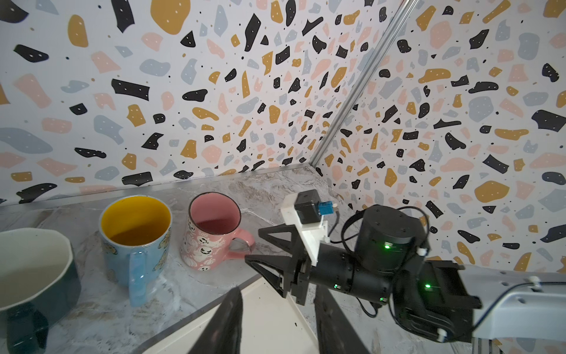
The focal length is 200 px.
Operator: The pink mug at (215, 214) remains still. In the picture, must the teal handle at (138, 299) travel down or up to get to it?
Robot: up
Operator: As seen in the frame, should the teal handle be carried up or down to reach the blue mug at (134, 224)?
Robot: up
Operator: Quick one: left or right to line the gripper up with the pink mug at (215, 214)?
Robot: left
Operator: What is the depth of the teal handle relative to the pink mug at (215, 214), as seen from the camera: farther or closer?
Robot: closer
Operator: In the image, does the gripper appear to the left of the blue mug at (134, 224)?
Robot: no
Operator: Is the teal handle currently positioned right of the claw?
Robot: no
